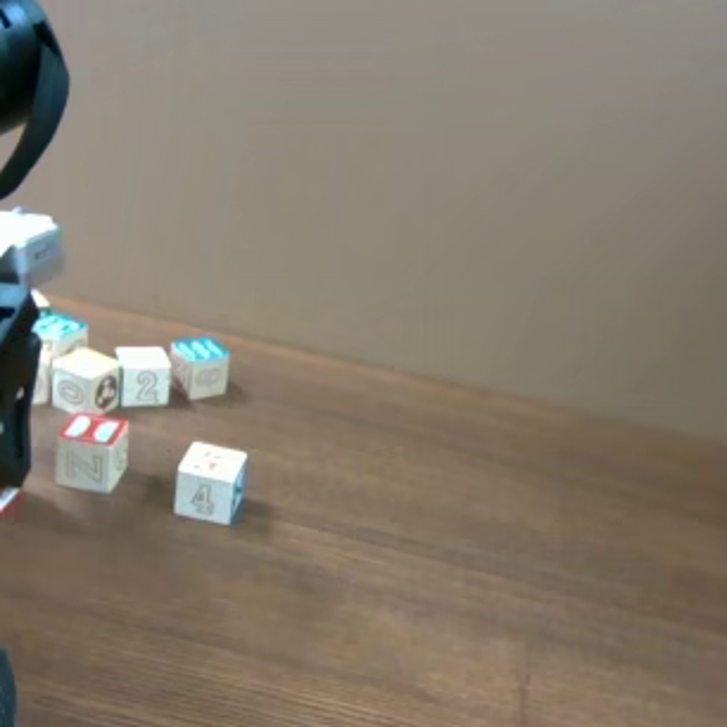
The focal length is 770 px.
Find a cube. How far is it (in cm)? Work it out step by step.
Pixel: (212, 469)
Edges: (204, 518), (218, 448)
Apparent span = sqrt((218 - 204)^2 + (518 - 448)^2) = 71 px
Physical span: about 3.7 cm
Distance from the camera = focal length * physical span / apparent span = 770 * 3.7 / 71 = 40.1 cm
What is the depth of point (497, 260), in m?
0.589
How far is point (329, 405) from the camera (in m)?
0.551
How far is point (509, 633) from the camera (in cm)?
37.8
